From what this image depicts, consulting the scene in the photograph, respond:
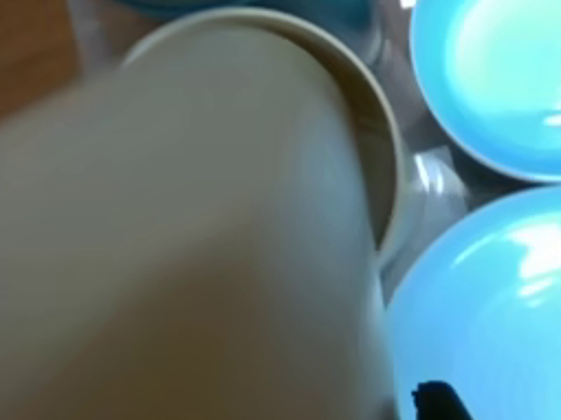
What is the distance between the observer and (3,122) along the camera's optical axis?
41.8 centimetres

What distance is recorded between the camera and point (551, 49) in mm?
307

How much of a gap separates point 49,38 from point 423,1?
0.225m

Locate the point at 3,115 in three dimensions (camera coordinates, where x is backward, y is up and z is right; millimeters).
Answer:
(-419, 53, -150)

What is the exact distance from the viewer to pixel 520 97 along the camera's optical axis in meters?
0.304

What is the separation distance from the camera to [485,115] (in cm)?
30.0

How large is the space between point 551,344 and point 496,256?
0.047 metres

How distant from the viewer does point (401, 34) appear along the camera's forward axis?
1.162 feet

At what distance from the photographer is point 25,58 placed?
0.417 meters

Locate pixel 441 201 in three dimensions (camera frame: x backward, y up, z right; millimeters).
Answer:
(-345, 4, 79)

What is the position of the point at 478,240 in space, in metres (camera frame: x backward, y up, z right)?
(-0.312, -0.014, 0.089)

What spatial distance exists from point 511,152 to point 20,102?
27.1 centimetres

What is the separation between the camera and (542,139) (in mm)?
299

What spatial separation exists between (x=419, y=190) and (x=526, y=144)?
0.065 metres

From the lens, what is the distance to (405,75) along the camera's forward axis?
13.91 inches

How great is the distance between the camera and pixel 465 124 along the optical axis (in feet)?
0.962
